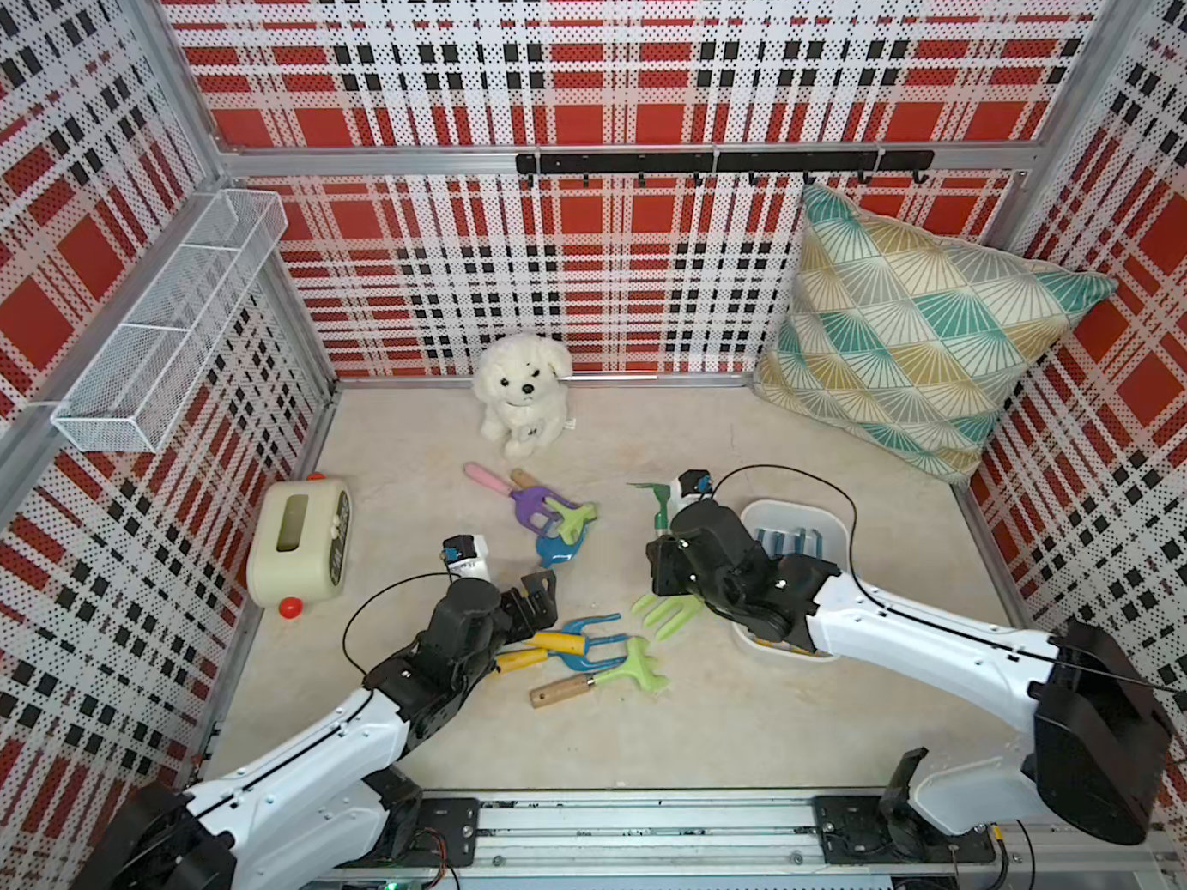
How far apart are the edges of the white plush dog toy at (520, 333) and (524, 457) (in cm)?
22.4
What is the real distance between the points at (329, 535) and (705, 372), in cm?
76.8
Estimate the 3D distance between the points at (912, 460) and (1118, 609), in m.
0.34
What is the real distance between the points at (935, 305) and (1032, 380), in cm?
23.0
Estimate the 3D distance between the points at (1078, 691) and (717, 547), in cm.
29.8
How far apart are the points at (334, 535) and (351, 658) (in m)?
0.32
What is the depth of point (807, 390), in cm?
109.4
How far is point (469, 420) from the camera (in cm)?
116.9
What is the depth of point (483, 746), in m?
0.82
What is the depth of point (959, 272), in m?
0.88
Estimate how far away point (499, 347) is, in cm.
99.1
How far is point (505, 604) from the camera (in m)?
0.75
